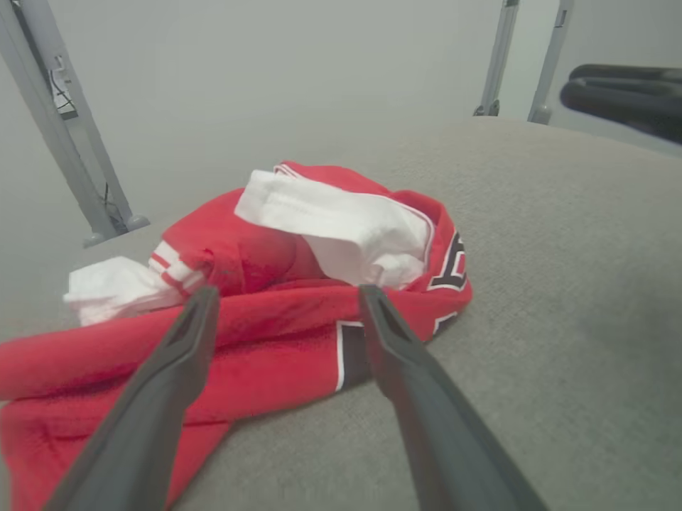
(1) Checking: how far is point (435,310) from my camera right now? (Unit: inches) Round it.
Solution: 7
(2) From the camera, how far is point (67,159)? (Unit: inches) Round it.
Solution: 18
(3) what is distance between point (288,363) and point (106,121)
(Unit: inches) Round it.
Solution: 20
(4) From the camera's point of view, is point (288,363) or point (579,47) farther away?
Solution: point (579,47)
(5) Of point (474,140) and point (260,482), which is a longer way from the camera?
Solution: point (474,140)
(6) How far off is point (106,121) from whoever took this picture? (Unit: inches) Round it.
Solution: 18
